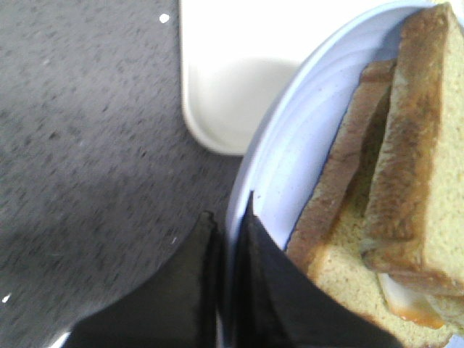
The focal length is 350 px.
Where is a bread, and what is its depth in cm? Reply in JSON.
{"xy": [415, 213], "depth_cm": 12.5}
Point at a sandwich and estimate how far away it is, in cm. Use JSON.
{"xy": [378, 238], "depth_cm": 13.2}
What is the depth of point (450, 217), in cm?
13.0
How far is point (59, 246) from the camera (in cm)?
19.2
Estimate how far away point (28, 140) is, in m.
0.198
